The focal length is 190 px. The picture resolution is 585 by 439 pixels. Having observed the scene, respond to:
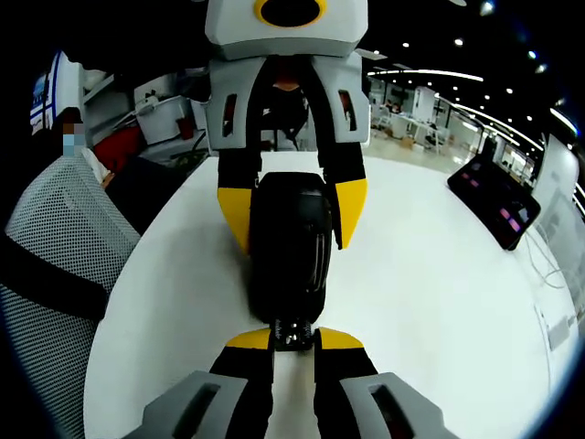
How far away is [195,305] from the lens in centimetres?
14.2

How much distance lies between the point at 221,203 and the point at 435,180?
468 mm

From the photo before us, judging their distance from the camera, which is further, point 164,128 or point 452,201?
point 164,128

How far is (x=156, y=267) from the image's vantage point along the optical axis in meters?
0.169

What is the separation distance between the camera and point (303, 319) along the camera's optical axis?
0.117 m

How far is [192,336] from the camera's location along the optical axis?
0.121m

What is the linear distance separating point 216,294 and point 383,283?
0.492 feet

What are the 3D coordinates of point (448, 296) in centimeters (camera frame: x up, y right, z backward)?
(-6.4, 15.7, -14.3)

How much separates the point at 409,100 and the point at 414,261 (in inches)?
223.04

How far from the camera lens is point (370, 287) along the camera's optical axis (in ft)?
0.520

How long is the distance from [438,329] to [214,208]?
0.295 m

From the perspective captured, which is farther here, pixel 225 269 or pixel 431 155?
pixel 431 155

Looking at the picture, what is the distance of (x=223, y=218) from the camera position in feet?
0.770

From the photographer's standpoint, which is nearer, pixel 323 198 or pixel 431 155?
pixel 323 198

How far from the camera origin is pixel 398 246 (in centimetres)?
19.6

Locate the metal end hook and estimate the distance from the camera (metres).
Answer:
(294, 333), 0.113 metres

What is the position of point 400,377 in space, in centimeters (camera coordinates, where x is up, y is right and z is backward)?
(-10.5, 7.8, -9.6)

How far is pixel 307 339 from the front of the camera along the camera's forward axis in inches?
4.41
